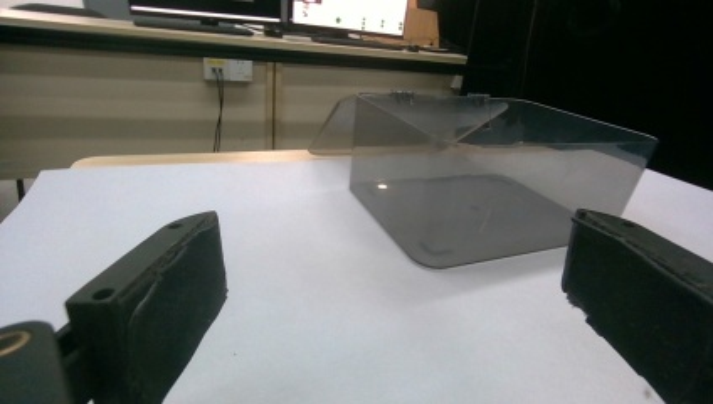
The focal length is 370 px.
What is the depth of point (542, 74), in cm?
141.0
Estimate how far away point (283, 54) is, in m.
1.06
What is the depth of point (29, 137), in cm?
118.6
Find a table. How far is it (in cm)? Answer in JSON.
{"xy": [278, 278], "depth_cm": 24.9}
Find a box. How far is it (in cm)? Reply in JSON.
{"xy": [495, 179], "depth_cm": 25.0}
